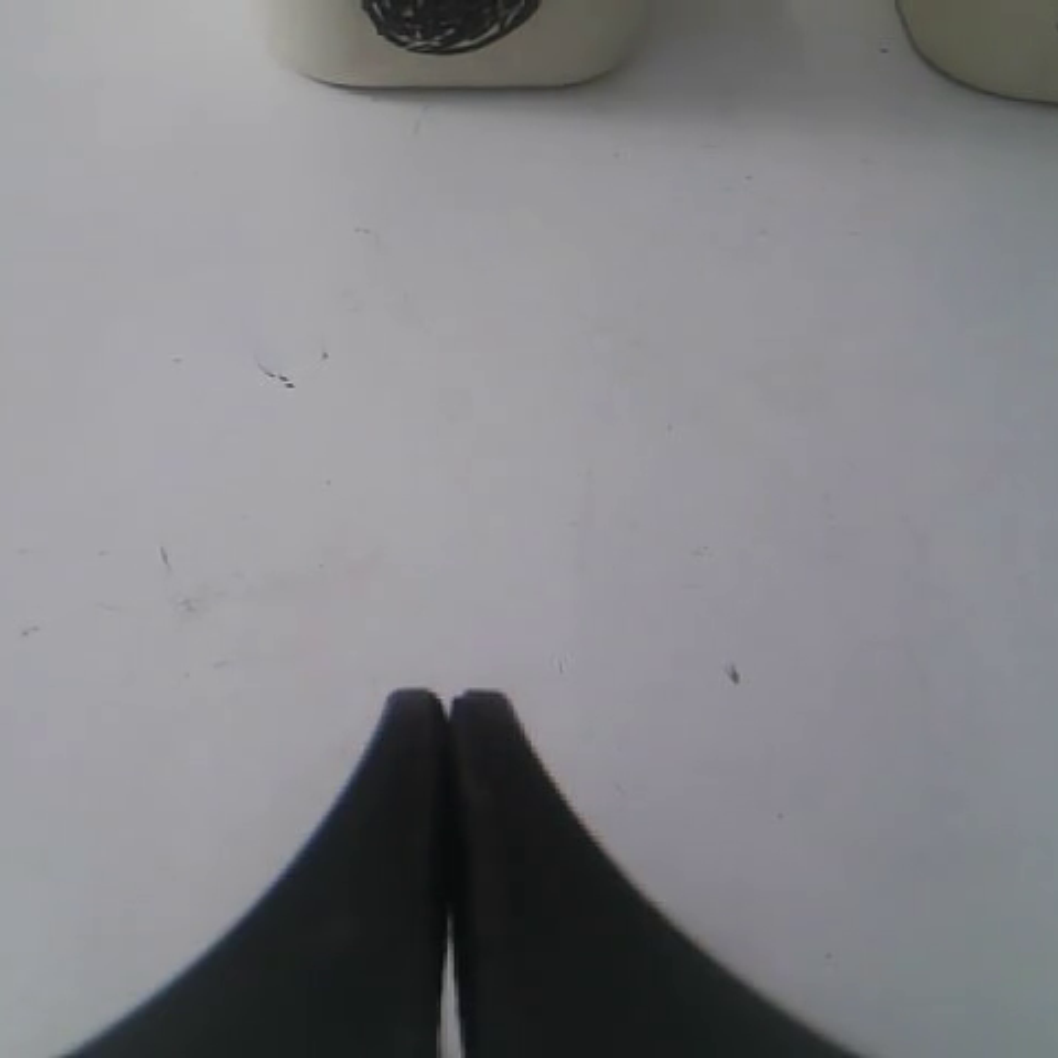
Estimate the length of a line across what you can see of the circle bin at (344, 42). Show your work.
Actual size ≈ 14.2 cm
Edges: (272, 44), (633, 44)
Size in pixels = 633 - 272 = 361 px
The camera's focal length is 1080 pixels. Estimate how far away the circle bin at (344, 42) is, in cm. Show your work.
Depth = focal length · actual size / size in pixels = 1080 · 14.2 / 361 = 42.5 cm
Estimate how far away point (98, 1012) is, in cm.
19.5
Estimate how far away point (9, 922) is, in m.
0.204
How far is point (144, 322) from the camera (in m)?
0.324
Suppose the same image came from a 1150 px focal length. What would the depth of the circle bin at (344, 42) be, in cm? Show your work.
Depth = focal length · actual size / size in pixels = 1150 · 14.2 / 361 = 45.2 cm
